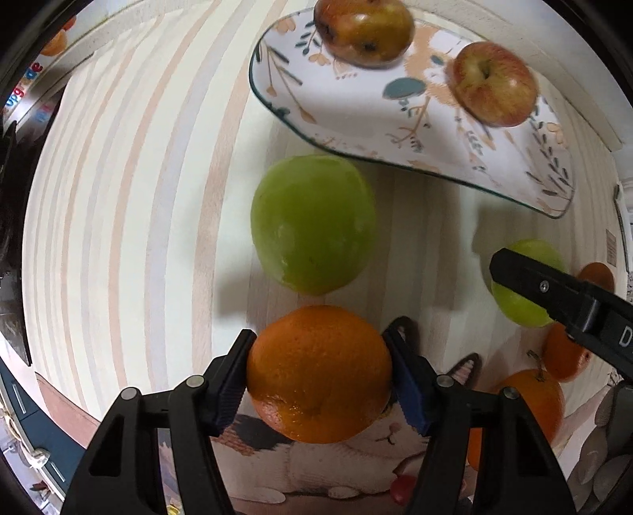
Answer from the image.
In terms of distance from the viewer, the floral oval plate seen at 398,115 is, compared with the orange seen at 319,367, farther.
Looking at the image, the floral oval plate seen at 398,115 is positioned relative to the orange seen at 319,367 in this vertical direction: up.
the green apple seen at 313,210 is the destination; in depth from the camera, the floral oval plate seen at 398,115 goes closer
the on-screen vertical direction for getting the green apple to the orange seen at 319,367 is down
